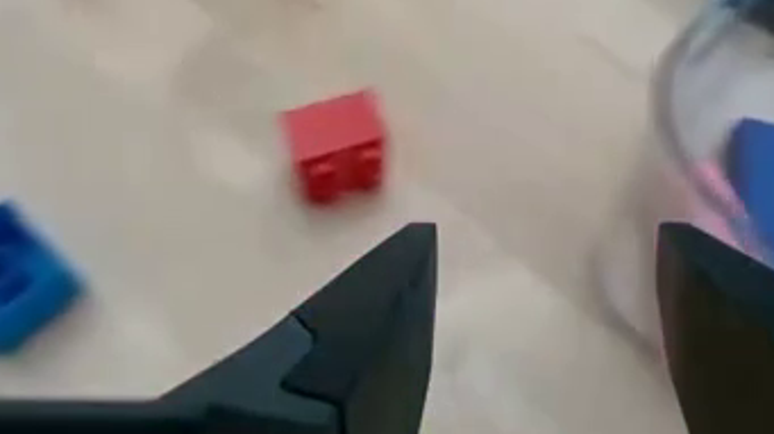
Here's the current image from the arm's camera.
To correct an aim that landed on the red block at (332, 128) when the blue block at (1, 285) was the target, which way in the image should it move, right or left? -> left
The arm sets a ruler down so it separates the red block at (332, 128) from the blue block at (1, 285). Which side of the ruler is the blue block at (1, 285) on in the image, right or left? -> left
